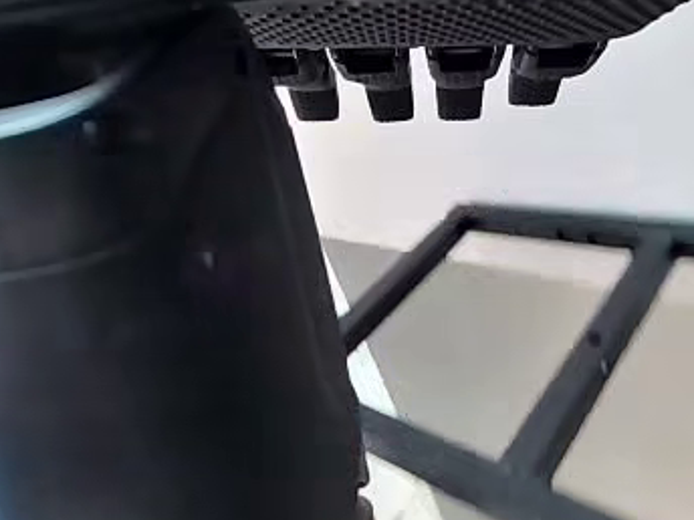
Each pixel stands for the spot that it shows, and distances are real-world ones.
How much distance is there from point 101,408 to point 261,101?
1.29 inches

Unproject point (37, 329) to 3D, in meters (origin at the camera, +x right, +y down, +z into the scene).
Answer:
(-0.026, 0.006, 0.054)

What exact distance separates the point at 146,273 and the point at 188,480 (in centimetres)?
2.1

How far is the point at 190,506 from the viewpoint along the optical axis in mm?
64

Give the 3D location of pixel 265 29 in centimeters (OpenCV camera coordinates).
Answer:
(-1.0, -2.7, 7.0)

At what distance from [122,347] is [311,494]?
0.101 ft

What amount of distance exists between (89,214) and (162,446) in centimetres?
2.3

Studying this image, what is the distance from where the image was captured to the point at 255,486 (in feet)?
0.22

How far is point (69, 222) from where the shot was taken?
5.3 centimetres

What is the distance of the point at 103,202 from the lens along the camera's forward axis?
53 mm

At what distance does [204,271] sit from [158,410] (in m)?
0.01

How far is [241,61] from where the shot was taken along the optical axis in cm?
6.1

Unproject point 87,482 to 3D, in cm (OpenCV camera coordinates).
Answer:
(-2.4, 2.0, 6.0)

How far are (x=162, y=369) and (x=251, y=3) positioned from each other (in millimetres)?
36

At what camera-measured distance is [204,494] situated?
2.54 inches

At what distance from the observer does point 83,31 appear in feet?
0.17

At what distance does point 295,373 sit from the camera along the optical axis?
0.07 metres

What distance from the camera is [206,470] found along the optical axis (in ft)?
0.21
